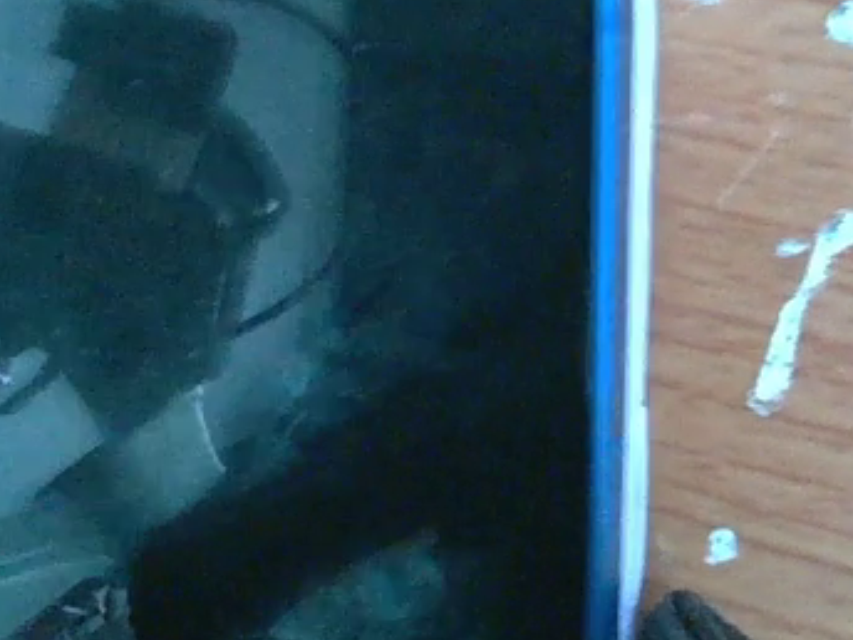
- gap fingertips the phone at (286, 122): 5.0 cm
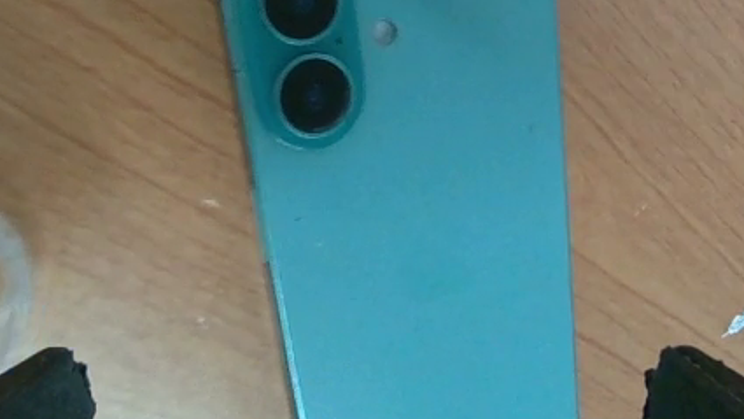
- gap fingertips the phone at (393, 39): 6.8 cm
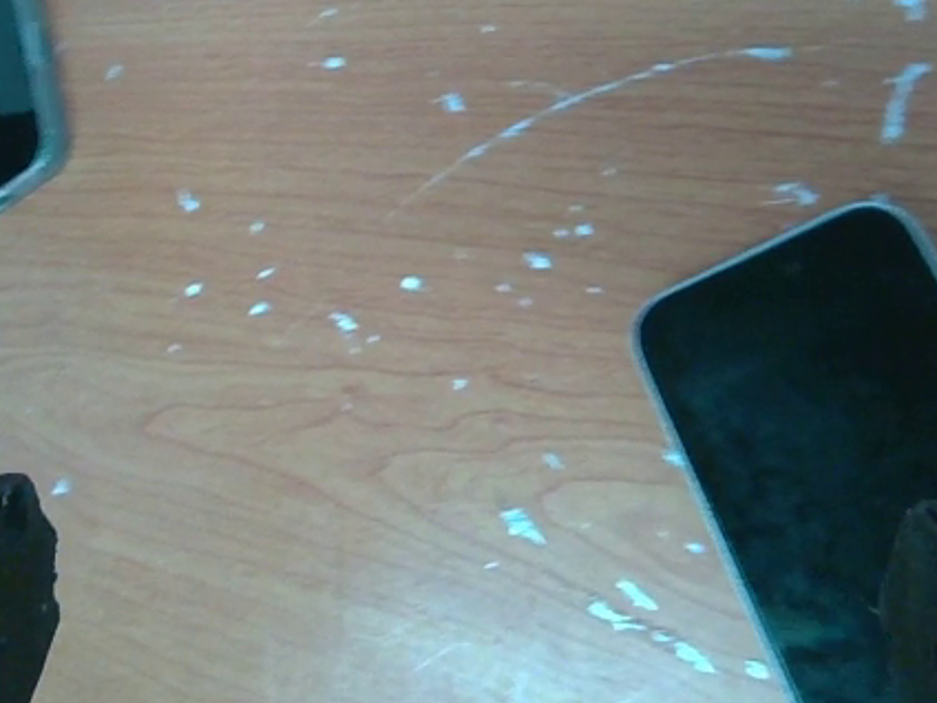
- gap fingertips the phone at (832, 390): 13.0 cm
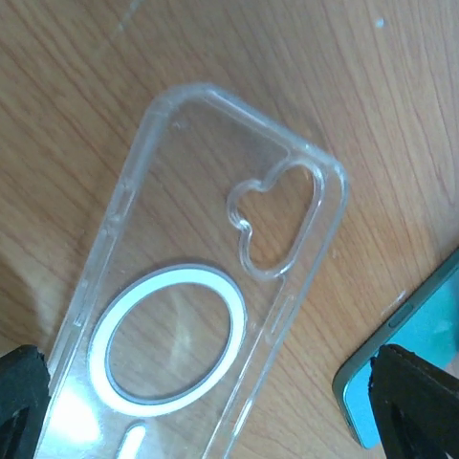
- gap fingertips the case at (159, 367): 3.7 cm
